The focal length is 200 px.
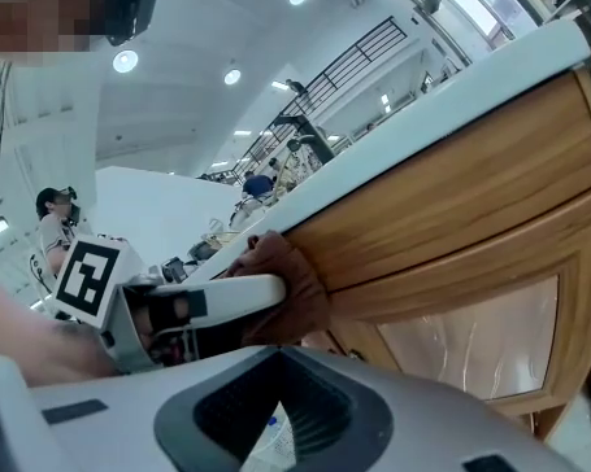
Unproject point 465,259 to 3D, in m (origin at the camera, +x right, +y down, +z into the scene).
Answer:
(0.114, 0.014, 0.109)

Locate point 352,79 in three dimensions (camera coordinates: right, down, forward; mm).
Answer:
(1577, -4239, 4539)

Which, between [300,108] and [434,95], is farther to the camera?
[300,108]

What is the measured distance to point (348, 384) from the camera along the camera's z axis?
0.059 metres

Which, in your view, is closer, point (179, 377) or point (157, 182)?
point (179, 377)

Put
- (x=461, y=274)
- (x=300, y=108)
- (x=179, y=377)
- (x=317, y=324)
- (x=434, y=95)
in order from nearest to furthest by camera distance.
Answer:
(x=179, y=377) → (x=434, y=95) → (x=461, y=274) → (x=317, y=324) → (x=300, y=108)

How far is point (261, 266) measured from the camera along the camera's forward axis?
0.154 m

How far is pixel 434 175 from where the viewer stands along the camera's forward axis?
0.339ft

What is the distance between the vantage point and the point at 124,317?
9.9cm

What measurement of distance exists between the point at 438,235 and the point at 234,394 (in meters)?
0.143

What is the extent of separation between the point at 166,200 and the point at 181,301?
4.505 m

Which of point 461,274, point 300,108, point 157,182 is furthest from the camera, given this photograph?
point 300,108

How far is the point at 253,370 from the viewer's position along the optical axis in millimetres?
72

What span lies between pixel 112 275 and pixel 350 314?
0.201 m

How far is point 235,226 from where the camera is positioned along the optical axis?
192.3cm

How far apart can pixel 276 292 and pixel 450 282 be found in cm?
12.8

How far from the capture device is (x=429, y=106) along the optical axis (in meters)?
0.089

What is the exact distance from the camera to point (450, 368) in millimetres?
145

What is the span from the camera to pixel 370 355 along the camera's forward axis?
0.611ft

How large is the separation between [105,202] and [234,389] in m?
4.266

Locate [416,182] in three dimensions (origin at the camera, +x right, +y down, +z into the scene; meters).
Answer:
(0.074, -0.034, 0.110)

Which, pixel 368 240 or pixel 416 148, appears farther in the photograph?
pixel 368 240

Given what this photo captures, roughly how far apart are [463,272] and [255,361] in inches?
5.61
